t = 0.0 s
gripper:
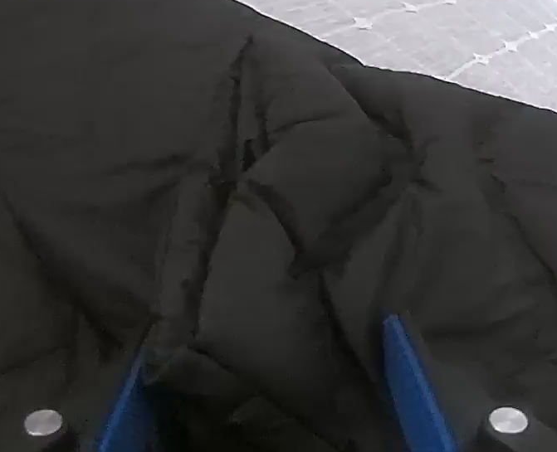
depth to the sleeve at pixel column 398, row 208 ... 127 mm
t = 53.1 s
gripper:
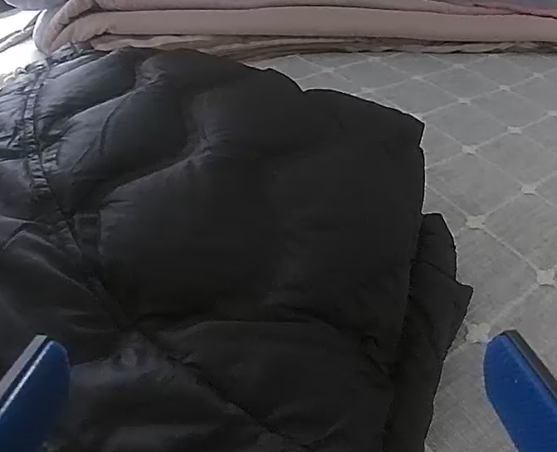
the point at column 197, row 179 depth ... 233 mm
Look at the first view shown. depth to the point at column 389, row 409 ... 105 mm
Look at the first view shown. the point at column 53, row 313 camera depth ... 123 mm
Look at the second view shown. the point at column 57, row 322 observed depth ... 188 mm
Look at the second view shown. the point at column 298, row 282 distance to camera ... 214 mm
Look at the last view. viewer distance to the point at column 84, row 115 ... 273 mm
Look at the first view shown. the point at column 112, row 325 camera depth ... 125 mm
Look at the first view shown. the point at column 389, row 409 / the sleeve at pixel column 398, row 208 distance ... 50 mm
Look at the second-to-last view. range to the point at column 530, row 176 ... 142 mm
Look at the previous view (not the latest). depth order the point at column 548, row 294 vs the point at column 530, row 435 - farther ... the point at column 548, row 294
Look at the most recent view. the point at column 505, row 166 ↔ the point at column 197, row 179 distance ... 318 mm
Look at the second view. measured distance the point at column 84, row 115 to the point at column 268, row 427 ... 199 mm
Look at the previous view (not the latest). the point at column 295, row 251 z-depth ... 114 mm
